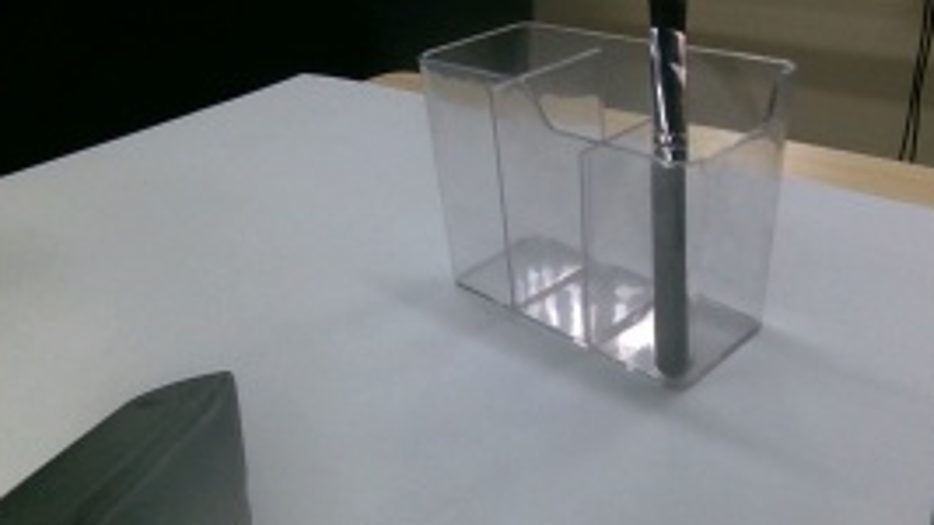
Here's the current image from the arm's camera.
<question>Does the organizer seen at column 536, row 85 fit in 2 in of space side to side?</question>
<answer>No</answer>
